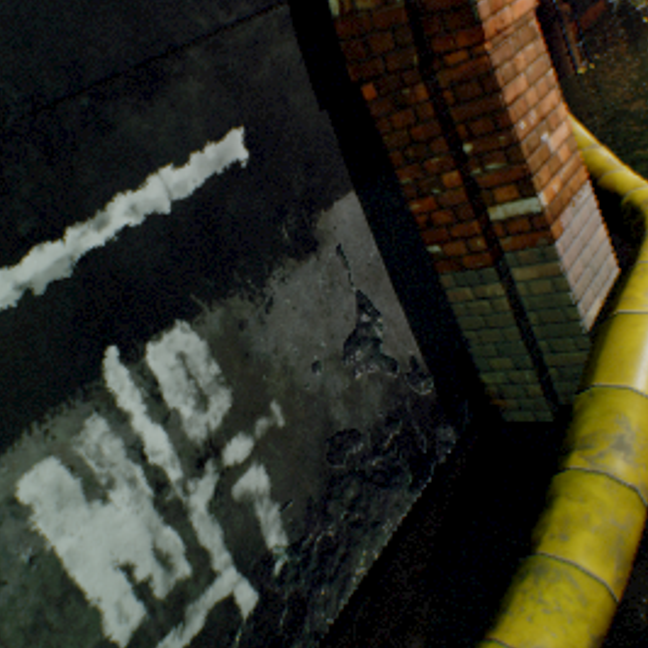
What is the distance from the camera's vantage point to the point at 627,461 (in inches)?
142

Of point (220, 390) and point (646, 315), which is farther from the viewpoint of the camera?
point (646, 315)

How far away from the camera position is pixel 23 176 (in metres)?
2.54

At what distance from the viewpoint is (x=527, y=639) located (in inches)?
124

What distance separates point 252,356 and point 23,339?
1064mm

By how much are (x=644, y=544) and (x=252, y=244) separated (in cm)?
247

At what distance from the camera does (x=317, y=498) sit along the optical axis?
359 centimetres

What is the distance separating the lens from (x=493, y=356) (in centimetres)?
450

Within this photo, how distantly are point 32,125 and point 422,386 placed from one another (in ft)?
8.26

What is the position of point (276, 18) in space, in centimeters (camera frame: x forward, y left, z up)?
(352, 22, 139)

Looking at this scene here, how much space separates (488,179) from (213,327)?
1767 mm

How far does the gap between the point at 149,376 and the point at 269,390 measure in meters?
0.65

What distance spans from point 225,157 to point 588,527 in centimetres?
222

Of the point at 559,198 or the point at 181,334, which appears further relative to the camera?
the point at 559,198

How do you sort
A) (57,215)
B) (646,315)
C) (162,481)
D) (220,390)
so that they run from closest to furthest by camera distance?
(57,215), (162,481), (220,390), (646,315)

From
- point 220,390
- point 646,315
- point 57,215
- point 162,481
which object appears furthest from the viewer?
point 646,315

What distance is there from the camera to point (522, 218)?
4.11m

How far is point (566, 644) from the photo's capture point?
3150 millimetres

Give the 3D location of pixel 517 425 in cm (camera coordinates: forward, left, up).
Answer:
(463, -112, -59)

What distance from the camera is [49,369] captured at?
8.57 feet

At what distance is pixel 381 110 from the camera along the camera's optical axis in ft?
13.2

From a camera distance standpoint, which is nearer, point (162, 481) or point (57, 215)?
point (57, 215)

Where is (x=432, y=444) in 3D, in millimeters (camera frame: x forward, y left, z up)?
(4323, -585, -661)
